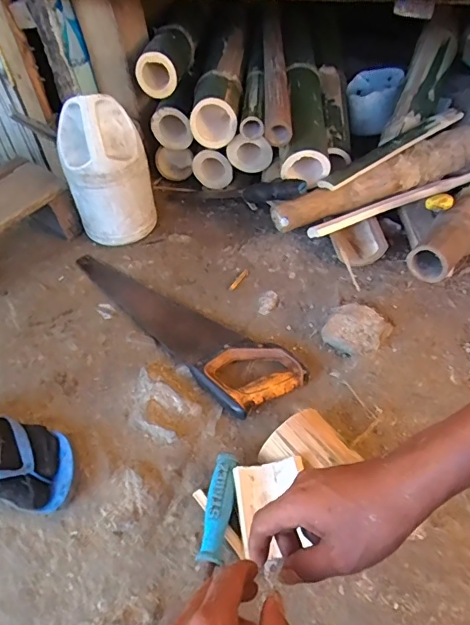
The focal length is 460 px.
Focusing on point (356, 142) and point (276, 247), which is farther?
point (356, 142)

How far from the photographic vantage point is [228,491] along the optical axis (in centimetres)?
55.6

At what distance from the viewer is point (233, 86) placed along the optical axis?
90.3 cm

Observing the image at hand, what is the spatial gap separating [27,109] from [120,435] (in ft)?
2.690

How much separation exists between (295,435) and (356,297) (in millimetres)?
301

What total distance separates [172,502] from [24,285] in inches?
21.65

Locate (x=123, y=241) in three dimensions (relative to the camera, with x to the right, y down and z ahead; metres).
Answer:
(-0.230, -0.146, 0.943)

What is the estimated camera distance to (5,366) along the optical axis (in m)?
0.767

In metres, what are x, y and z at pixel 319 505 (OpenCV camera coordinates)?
(0.059, 0.133, 0.315)

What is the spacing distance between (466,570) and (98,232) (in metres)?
0.817

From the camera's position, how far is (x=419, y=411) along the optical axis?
2.108ft

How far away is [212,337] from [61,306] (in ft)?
1.017

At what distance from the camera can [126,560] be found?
54.7 centimetres

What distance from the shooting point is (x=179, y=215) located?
40.23 inches

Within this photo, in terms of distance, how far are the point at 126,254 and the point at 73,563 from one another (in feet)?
1.885

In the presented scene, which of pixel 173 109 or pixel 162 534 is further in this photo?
pixel 173 109

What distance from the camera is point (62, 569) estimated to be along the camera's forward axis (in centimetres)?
55.7

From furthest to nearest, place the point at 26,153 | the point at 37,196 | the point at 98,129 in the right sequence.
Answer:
1. the point at 26,153
2. the point at 37,196
3. the point at 98,129

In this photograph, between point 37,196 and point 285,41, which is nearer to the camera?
point 37,196

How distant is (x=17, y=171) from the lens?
0.952 m

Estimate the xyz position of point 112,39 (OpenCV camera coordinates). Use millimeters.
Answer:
(-245, -545, 915)

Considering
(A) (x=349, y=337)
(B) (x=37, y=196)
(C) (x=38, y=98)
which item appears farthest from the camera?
(C) (x=38, y=98)

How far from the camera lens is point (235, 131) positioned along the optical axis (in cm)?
87.9
